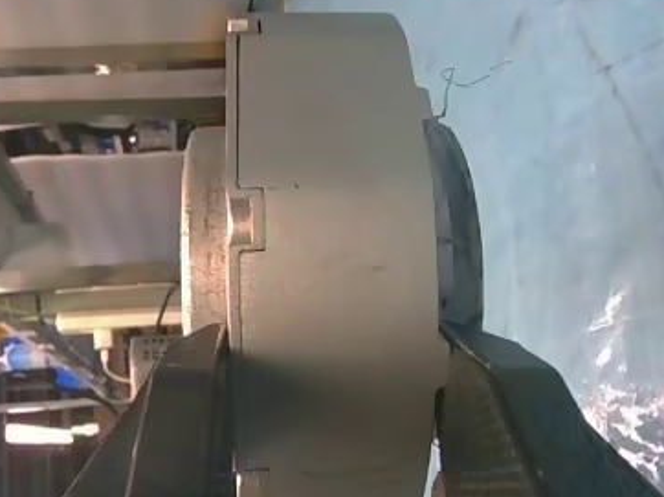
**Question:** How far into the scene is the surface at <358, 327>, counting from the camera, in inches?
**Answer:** Approximately 3.5 inches.

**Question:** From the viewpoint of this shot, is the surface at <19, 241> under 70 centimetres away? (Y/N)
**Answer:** N

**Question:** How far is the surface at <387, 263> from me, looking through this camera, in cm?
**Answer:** Approximately 9.0 centimetres.

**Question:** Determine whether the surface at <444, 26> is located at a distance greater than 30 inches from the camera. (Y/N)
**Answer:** N

